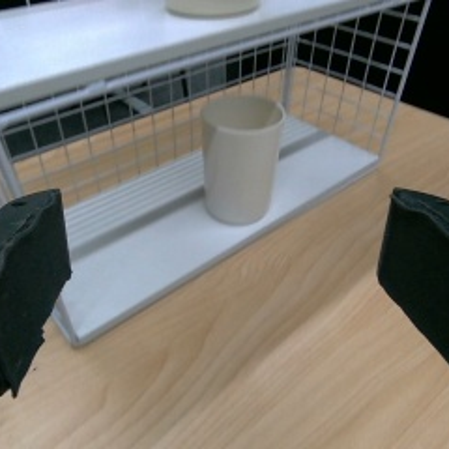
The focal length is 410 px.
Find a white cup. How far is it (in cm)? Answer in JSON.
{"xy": [242, 118], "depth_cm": 38.2}
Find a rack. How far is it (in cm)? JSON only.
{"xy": [79, 79], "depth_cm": 20.3}
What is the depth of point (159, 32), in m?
0.25
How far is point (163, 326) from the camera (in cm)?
32.7
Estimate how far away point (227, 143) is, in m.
0.33
